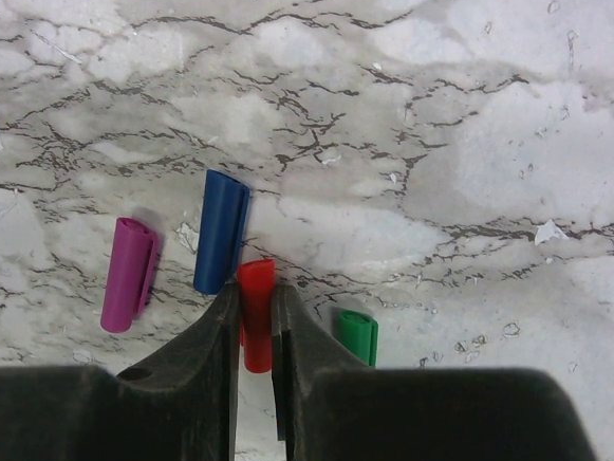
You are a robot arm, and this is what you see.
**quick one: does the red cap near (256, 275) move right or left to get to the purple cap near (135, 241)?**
left

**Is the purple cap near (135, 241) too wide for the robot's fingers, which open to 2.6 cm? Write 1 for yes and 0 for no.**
0

